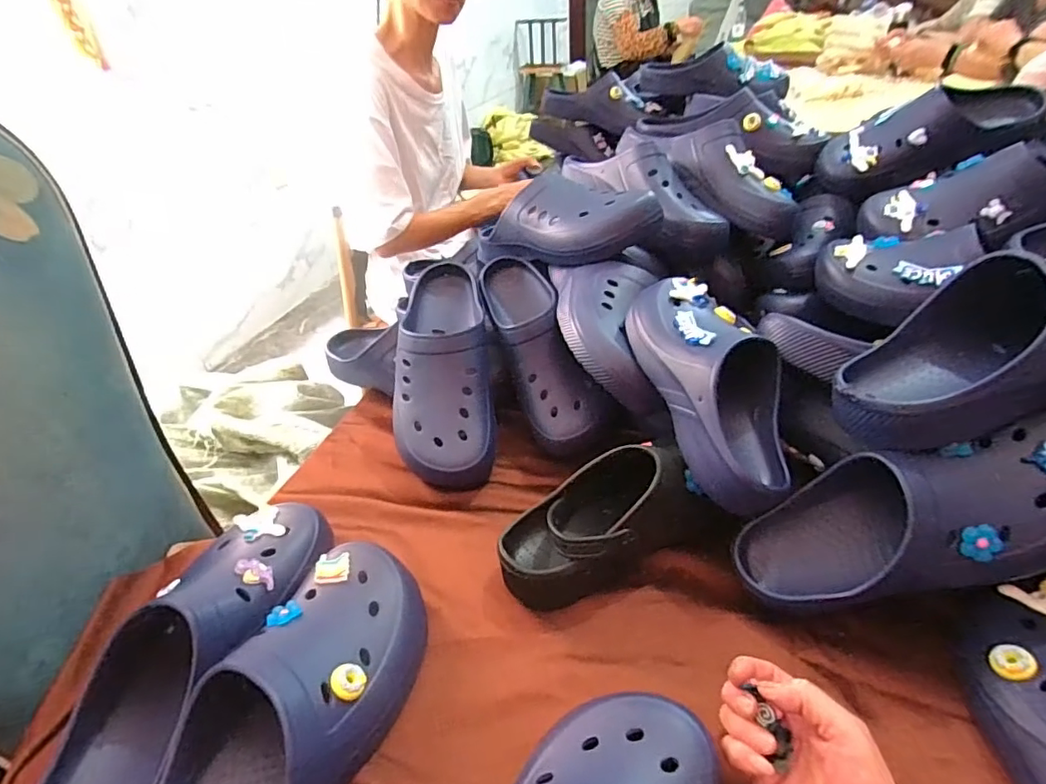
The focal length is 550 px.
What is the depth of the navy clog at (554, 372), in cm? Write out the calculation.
Opposite edges: (489, 262), (592, 451)
Real size: about 25.8 cm
Size in the image = sqrt((592 - 489)^2 + (451 - 262)^2) = 215 px
Depth = focal length * real size / size in the image = 550 * 25.8 / 215 = 66.0 cm
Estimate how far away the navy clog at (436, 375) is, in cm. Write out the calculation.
Opposite edges: (443, 262), (443, 489)
Real size: about 26.8 cm
Size in the image = 489 - 262 = 227 px
Depth = focal length * real size / size in the image = 550 * 26.8 / 227 = 64.9 cm
